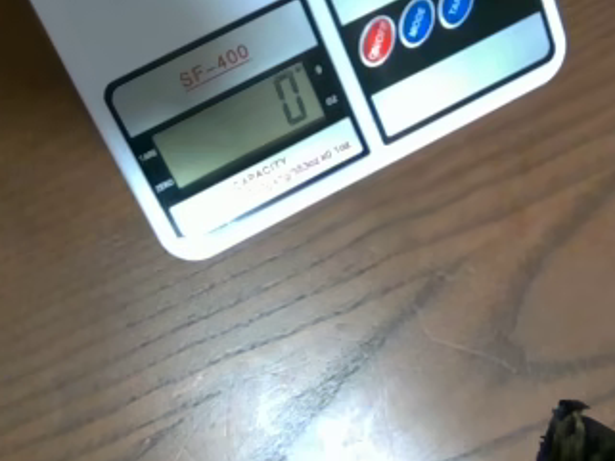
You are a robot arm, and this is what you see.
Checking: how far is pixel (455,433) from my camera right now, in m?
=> 0.24
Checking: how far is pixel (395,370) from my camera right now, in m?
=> 0.23
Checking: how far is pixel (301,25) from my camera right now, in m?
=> 0.19
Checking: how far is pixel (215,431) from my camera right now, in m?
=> 0.22
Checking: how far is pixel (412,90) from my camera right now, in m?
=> 0.20
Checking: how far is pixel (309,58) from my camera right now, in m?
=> 0.19
